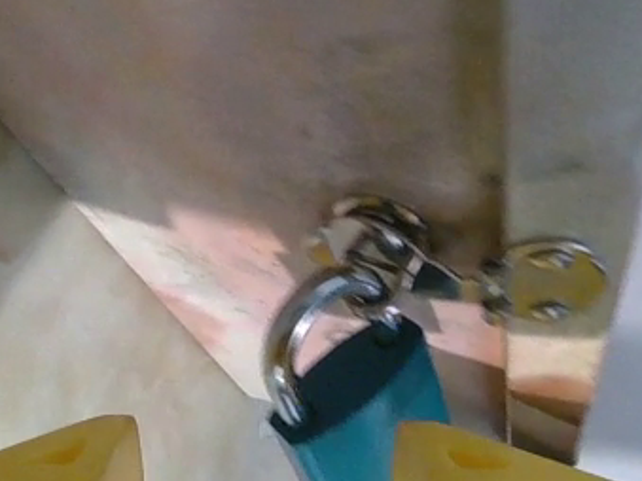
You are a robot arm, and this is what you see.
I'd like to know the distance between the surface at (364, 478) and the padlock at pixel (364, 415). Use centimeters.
1.5 cm.
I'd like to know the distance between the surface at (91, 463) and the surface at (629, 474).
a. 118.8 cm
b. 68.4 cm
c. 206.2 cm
b
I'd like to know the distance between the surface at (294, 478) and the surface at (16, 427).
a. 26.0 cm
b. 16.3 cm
b
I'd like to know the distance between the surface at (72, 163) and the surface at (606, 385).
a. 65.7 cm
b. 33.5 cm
a
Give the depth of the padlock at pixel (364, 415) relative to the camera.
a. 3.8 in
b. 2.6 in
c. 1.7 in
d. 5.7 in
a
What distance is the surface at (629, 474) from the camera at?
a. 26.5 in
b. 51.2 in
a
